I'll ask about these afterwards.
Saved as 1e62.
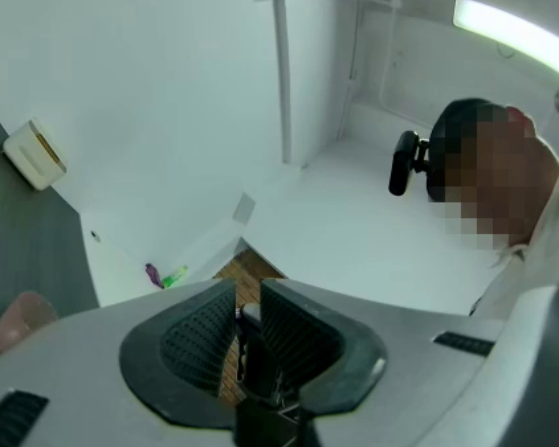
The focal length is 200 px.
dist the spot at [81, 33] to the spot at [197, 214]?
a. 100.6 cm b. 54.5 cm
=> a
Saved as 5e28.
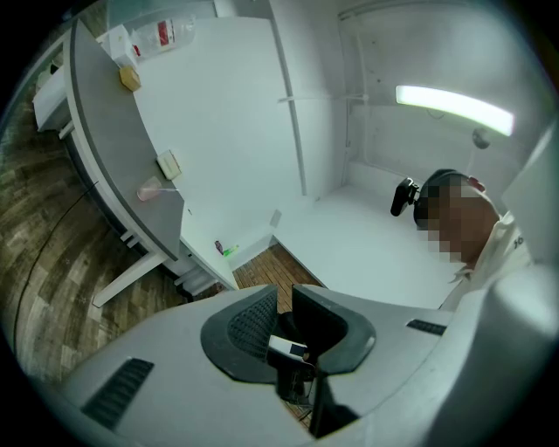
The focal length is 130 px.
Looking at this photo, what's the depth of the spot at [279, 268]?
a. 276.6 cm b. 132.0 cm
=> b
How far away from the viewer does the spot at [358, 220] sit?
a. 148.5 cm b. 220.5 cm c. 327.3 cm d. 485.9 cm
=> a
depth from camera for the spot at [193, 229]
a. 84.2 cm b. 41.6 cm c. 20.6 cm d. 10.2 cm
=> a
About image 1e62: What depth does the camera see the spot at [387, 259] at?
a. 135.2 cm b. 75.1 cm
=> a
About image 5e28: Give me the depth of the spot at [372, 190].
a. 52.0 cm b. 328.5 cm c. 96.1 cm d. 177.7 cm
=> d
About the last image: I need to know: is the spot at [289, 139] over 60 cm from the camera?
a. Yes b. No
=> a
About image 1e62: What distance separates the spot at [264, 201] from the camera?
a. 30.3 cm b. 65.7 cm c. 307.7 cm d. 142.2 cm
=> d
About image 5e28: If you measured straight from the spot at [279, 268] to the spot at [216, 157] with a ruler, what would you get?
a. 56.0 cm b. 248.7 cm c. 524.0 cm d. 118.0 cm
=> d
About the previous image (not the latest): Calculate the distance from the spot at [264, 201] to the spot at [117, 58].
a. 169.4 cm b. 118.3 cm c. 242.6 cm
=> b
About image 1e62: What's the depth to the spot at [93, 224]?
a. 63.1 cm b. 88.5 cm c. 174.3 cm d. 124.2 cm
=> a
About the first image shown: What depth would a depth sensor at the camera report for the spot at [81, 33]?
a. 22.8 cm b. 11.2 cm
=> a
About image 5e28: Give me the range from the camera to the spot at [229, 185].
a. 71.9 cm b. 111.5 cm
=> b
